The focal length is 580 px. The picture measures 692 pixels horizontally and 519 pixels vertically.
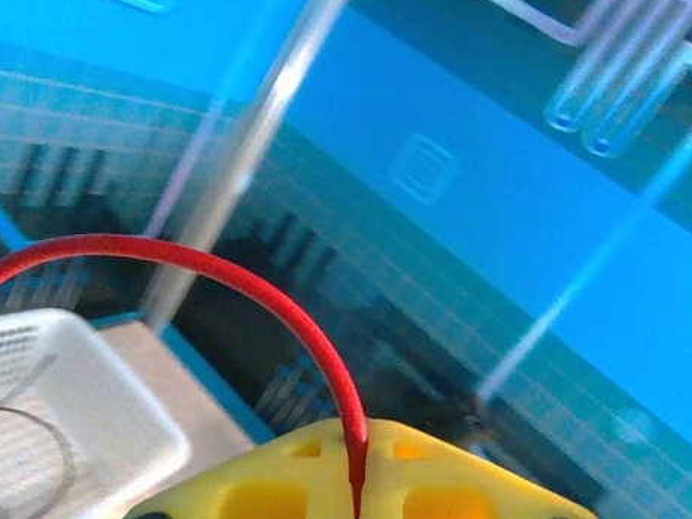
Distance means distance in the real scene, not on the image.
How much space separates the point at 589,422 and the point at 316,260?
425mm

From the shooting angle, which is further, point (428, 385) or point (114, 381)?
point (428, 385)

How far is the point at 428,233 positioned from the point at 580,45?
0.961ft

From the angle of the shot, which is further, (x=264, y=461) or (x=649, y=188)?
(x=649, y=188)

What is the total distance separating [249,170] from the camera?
90.7cm

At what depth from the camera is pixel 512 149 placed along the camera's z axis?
71.6 cm

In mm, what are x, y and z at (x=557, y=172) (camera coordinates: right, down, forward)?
(254, -105, 693)

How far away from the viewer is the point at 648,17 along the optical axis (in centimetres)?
62.9

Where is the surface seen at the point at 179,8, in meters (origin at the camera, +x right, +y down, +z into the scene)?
(-0.192, -0.290, 0.659)

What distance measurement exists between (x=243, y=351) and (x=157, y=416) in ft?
0.92

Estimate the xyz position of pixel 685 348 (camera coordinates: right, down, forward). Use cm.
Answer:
(38.1, 10.0, 64.8)

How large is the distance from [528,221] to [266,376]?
47.7 centimetres

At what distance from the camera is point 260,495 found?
0.07 metres

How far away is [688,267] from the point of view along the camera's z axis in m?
0.64

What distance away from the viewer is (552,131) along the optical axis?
2.266 ft

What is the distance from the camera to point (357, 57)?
80.2 cm

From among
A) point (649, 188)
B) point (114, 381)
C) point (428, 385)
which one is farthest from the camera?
point (428, 385)

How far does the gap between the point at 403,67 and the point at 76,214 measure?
1.546ft

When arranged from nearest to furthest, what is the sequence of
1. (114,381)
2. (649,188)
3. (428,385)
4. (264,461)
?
(264,461)
(649,188)
(114,381)
(428,385)

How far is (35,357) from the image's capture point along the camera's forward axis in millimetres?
722

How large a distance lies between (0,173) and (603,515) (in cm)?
80.5

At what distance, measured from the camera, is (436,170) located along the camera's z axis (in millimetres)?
766

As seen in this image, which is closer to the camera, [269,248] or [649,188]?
[649,188]
